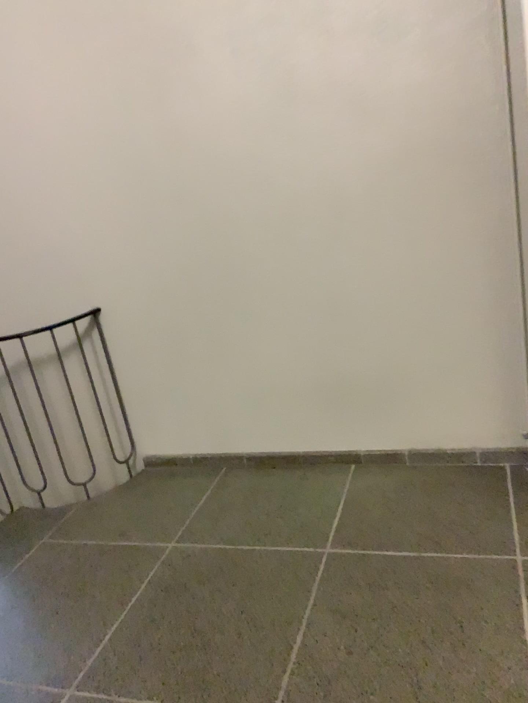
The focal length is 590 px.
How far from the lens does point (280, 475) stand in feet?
9.32

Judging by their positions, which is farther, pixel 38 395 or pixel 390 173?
pixel 38 395

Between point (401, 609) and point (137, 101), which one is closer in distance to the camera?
point (401, 609)

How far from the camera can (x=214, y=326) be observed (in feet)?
9.31

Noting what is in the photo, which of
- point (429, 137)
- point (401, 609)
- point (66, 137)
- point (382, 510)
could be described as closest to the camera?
point (401, 609)

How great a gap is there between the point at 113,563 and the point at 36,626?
37 centimetres

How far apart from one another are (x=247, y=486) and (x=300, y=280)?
3.30 ft

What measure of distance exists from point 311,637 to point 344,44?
2.11 meters

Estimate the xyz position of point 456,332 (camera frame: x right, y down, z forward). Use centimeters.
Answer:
(81, -5, 247)

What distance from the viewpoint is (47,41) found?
2.63 metres

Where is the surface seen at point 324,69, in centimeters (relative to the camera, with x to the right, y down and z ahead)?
(24, -107, 229)

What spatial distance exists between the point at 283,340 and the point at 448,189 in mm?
970

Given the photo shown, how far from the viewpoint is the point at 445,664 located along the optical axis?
167 cm

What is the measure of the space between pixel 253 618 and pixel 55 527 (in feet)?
4.17

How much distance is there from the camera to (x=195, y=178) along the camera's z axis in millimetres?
2609

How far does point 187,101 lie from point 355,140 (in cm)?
74

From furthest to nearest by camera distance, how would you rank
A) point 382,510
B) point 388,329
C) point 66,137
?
point 66,137 → point 388,329 → point 382,510

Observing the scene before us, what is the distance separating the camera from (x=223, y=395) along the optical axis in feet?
9.68

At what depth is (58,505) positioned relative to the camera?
324 cm

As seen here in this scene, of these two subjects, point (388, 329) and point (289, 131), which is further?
point (388, 329)

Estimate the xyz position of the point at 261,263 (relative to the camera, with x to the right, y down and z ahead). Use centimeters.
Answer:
(-1, -36, 265)

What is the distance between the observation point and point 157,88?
8.28 feet

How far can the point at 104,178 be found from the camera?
2.75 m
